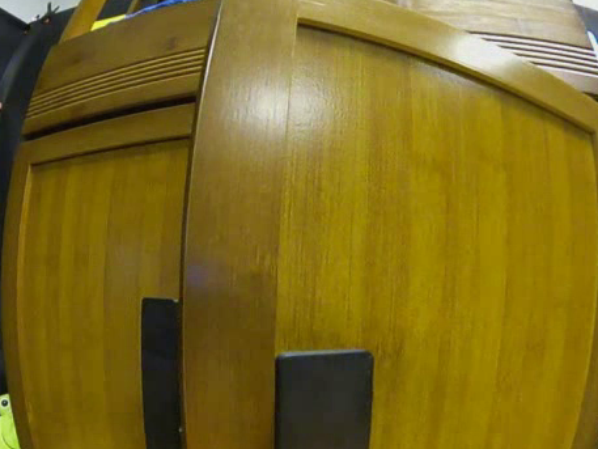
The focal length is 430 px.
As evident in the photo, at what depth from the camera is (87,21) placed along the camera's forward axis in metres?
0.475

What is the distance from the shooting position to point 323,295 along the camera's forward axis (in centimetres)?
15.2

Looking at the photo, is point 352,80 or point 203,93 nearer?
point 203,93

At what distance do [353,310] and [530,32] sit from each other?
306 mm

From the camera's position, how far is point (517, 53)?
273 millimetres

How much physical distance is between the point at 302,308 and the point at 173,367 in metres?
0.162

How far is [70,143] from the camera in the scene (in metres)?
0.363

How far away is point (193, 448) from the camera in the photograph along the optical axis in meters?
0.119

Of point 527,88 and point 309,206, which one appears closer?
point 309,206

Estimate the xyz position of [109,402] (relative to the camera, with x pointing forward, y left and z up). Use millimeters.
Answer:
(313, 173, -170)

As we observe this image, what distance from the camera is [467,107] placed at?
0.190 m

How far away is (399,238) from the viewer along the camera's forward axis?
0.553 ft

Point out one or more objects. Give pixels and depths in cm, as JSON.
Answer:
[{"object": "glossy brown wooden cabinet door", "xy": [391, 271], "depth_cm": 16.4}]

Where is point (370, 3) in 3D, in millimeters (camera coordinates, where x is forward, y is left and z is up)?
(176, -32, 125)

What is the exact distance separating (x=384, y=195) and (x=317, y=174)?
0.030m

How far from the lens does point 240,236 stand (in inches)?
5.56

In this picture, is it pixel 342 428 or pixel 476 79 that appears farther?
pixel 476 79
